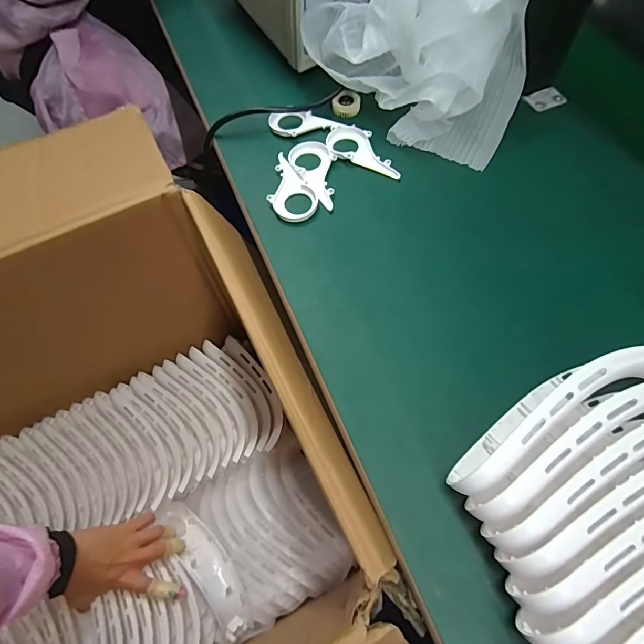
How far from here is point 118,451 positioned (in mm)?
608

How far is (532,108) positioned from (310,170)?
0.26 m

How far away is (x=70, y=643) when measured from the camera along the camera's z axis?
0.50m

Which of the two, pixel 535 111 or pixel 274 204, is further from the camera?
pixel 535 111

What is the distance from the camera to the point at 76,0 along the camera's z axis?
68.0 cm

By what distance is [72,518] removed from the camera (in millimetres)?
584

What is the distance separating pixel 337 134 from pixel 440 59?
0.415 feet

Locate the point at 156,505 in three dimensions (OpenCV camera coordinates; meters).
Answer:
(-0.224, 0.248, 0.569)

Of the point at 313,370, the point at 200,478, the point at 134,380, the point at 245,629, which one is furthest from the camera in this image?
the point at 134,380

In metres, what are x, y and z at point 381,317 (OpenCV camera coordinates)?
(0.052, -0.004, 0.374)

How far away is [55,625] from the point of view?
1.675 feet

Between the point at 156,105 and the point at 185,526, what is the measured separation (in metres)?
0.71

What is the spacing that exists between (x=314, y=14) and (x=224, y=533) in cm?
64.4

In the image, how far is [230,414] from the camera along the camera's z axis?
0.62 m

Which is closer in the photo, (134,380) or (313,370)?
(313,370)

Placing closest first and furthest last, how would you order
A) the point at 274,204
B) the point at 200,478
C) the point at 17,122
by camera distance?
the point at 274,204 → the point at 200,478 → the point at 17,122

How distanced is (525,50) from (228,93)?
0.34 metres

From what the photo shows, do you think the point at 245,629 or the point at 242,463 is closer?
the point at 245,629

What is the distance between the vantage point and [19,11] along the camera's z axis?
638 mm

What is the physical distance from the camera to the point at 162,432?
604 mm

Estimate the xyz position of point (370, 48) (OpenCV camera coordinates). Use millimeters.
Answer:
(47, -267, 411)

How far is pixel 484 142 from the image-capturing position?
448 mm

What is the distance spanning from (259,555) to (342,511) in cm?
35.1
